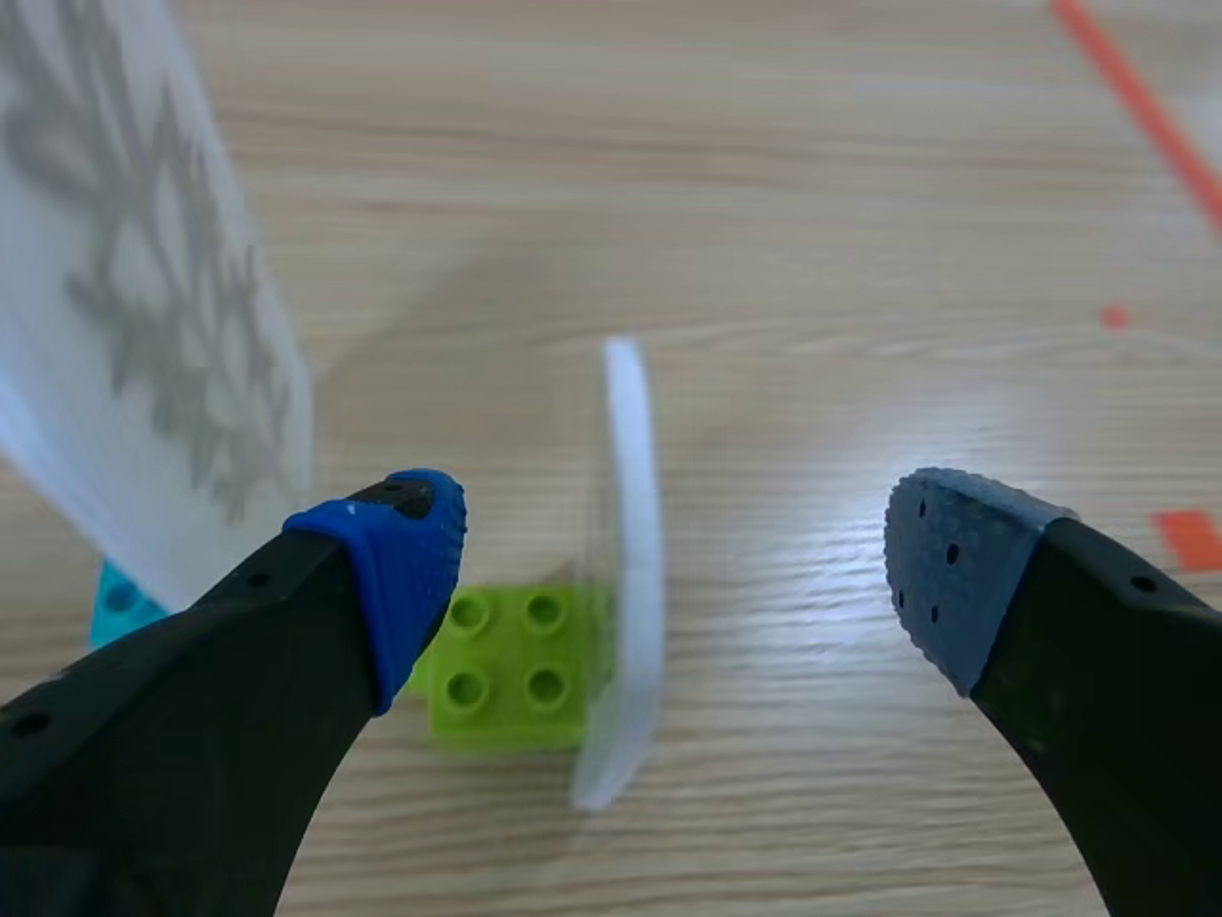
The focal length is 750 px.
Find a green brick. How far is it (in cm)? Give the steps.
Location: (506, 660)
Opposite edges: (509, 585), (509, 749)
Span in the image = 749 - 585 = 164 px
Actual span ~ 3.3 cm
Depth = focal length * actual span / span in the image = 750 * 3.3 / 164 = 15.1 cm
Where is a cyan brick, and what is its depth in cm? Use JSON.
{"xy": [121, 608], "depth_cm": 14.9}
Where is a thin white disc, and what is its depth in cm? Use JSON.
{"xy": [629, 554], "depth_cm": 19.2}
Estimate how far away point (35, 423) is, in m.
0.075
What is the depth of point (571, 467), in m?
0.204
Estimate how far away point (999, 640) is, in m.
0.099
